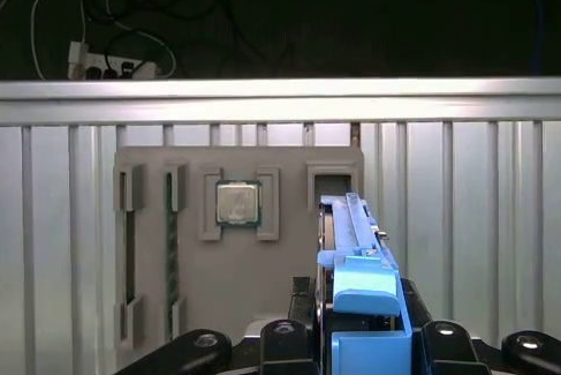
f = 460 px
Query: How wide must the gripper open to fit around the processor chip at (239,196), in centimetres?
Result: 3.4
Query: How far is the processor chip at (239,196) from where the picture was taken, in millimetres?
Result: 367
